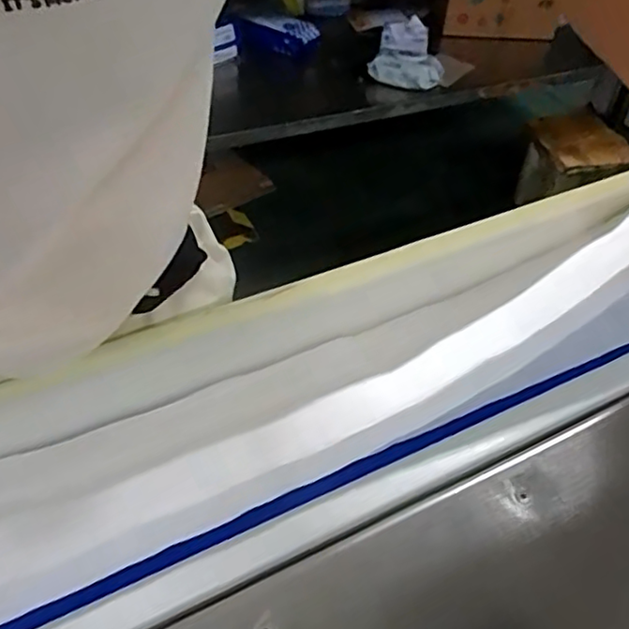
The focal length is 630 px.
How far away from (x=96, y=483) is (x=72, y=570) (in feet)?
0.179

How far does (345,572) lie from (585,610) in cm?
28.7

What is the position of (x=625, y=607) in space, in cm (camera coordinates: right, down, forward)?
(32.9, 30.9, 67.5)

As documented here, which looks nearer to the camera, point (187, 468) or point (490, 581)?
point (187, 468)

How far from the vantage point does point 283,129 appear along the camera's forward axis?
1513mm

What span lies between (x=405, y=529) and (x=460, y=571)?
0.272ft

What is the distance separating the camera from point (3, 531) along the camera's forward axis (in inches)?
16.39

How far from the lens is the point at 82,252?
321 mm

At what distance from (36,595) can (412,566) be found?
51.9 centimetres

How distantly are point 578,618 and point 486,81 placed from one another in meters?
1.512

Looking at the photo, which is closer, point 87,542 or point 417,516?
point 87,542

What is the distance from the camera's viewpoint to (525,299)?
20.81 inches

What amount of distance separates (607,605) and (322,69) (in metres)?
1.457

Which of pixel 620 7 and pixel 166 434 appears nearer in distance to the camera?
pixel 620 7

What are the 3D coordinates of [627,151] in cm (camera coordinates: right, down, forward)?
(90.7, -47.3, 176.1)

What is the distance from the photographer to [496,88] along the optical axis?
1.788 metres

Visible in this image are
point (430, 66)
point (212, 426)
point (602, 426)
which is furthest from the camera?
point (430, 66)

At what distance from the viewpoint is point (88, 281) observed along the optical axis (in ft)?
1.075

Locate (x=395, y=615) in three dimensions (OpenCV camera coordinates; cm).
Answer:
(9.9, 36.5, 78.7)

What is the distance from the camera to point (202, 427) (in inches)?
18.66

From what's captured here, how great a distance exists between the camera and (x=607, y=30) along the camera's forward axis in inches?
14.64

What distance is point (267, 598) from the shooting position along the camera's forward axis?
81.4cm

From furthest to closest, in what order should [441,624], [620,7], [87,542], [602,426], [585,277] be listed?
1. [441,624]
2. [602,426]
3. [585,277]
4. [87,542]
5. [620,7]
